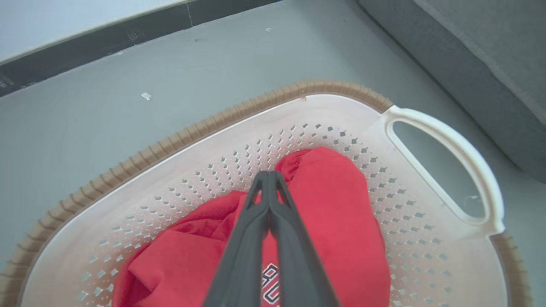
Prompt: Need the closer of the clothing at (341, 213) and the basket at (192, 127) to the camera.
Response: Between the clothing at (341, 213) and the basket at (192, 127), the one closer to the camera is the basket.

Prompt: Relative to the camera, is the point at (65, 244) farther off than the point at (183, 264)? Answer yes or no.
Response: no

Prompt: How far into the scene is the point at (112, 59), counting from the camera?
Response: The range from the camera to the point at (112, 59) is 34.8 cm.

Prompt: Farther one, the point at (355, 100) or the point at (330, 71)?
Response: Of the pair the point at (355, 100) and the point at (330, 71), the one farther out is the point at (330, 71).

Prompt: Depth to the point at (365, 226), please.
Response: The picture puts the point at (365, 226) at a depth of 18.1 cm.

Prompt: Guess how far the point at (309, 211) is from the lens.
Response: The scene depth at the point at (309, 211) is 17.4 cm.

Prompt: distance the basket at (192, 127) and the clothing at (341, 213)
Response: The distance of the basket at (192, 127) from the clothing at (341, 213) is about 13.6 cm.

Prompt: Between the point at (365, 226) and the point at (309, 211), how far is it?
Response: The distance separating the point at (309, 211) and the point at (365, 226) is roughly 5.2 cm.

